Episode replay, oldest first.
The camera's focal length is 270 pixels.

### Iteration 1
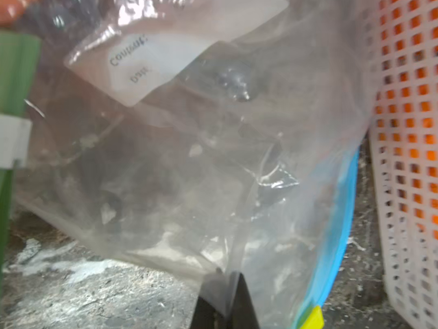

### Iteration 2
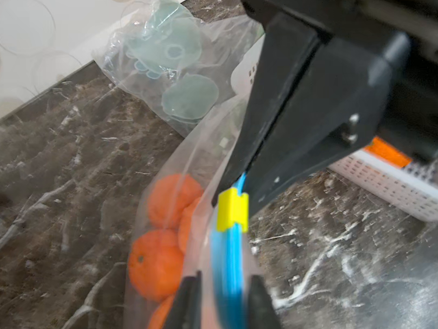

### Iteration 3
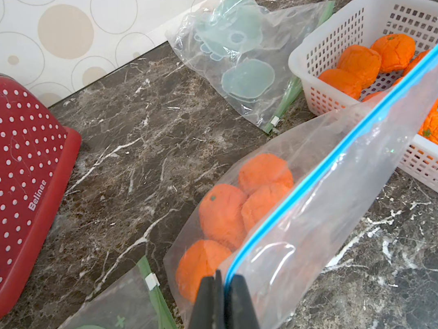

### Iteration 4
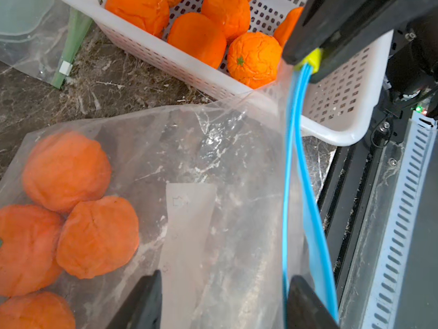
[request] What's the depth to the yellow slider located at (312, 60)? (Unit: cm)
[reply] 11.9 centimeters
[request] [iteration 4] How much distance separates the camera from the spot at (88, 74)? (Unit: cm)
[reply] 33.7 centimeters
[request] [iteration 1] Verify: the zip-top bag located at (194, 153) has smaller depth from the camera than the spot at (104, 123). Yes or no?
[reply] no
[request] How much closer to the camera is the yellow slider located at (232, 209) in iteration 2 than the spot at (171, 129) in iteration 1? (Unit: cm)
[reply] 5.7 centimeters
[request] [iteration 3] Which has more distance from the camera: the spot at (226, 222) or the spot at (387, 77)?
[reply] the spot at (387, 77)
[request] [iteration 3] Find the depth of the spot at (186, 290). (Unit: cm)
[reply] 33.4 centimeters
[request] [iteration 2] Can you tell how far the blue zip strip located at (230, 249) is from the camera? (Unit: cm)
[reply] 10.0 centimeters
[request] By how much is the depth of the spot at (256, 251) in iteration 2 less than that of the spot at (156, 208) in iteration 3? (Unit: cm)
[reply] 5.8 centimeters
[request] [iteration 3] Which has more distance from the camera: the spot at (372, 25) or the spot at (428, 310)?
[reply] the spot at (372, 25)
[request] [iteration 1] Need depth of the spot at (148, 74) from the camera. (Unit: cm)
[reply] 14.4 centimeters
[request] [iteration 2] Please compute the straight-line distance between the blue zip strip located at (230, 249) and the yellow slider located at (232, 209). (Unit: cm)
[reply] 1.3 centimeters
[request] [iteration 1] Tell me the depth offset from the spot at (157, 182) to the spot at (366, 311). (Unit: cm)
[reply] 9.4 centimeters
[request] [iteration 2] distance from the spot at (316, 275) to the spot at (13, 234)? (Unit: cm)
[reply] 41.7 centimeters
